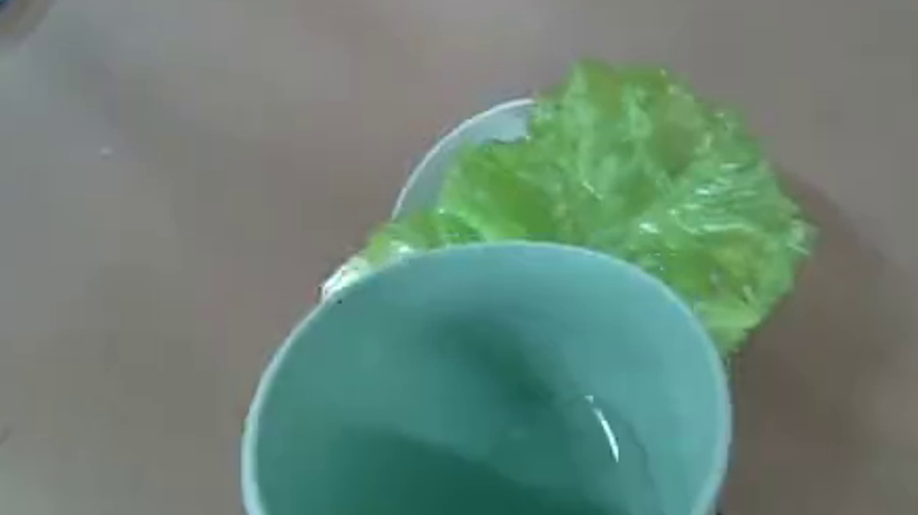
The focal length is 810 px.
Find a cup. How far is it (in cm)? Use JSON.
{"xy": [487, 434], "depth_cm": 15.3}
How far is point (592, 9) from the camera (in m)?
0.338
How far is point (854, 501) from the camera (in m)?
0.264
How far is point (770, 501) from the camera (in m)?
0.275
